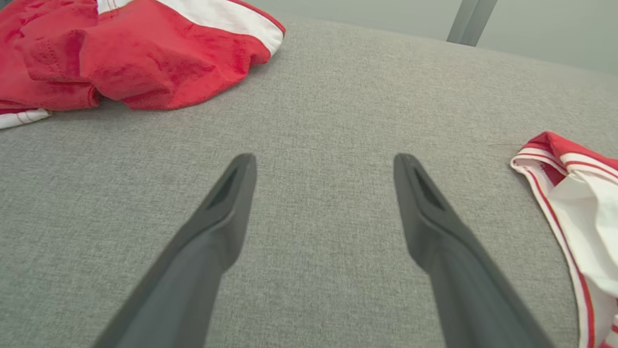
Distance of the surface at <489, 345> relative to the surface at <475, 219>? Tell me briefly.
Somewhere around 0.181 m.
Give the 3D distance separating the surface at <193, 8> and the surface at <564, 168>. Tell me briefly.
My estimate is 0.320 m.
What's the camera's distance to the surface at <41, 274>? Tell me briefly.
It's 0.168 m away.
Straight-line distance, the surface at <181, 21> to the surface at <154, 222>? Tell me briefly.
Around 0.178 m, point to point.
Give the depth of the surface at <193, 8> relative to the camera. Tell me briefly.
0.291 m or so.
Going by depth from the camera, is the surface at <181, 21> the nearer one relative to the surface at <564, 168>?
No.
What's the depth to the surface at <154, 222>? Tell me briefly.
Approximately 0.193 m.
